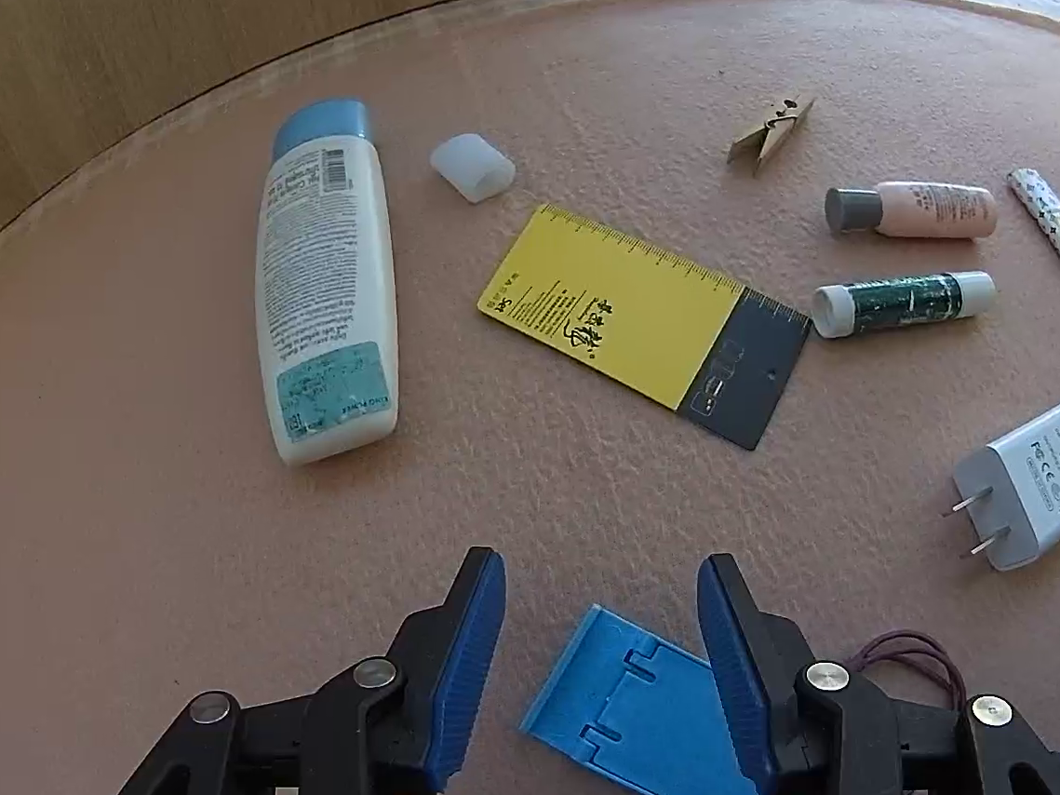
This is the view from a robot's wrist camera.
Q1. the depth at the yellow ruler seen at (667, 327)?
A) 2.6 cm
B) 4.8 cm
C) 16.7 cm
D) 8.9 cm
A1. C) 16.7 cm

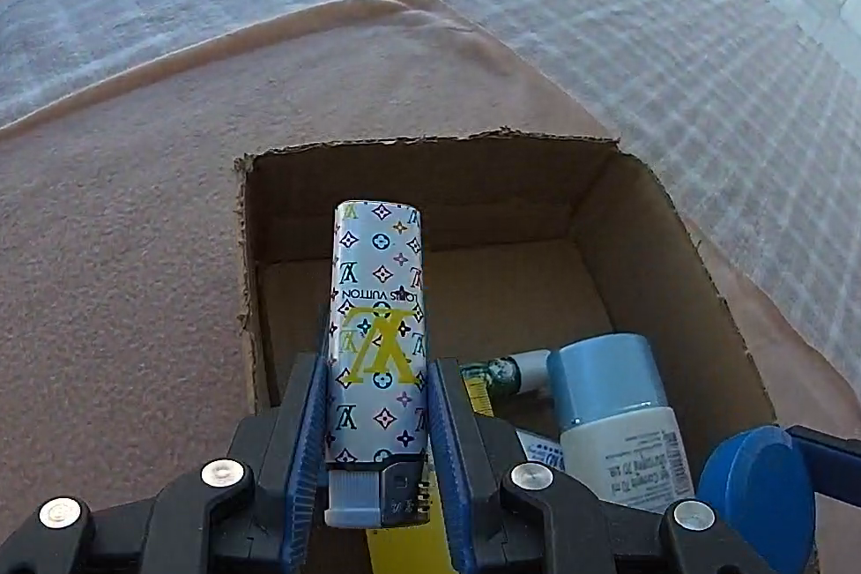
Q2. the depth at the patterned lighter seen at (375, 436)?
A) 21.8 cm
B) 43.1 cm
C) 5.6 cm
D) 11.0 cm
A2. D) 11.0 cm

